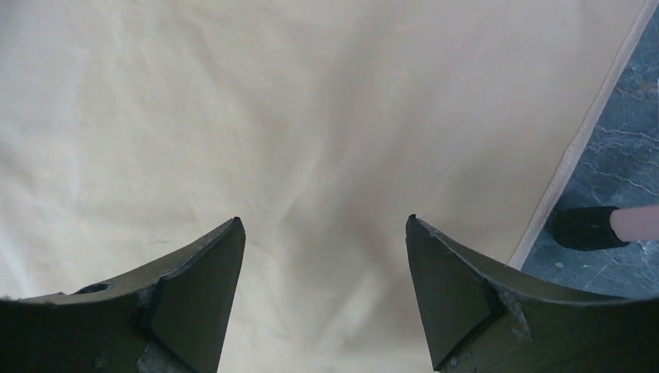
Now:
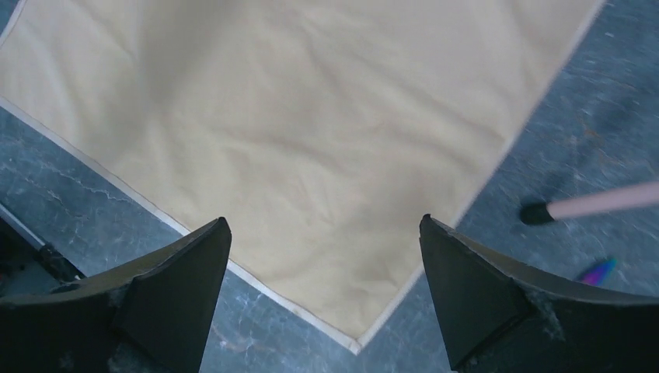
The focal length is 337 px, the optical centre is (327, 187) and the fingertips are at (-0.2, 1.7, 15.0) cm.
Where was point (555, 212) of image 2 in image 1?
[620, 227]
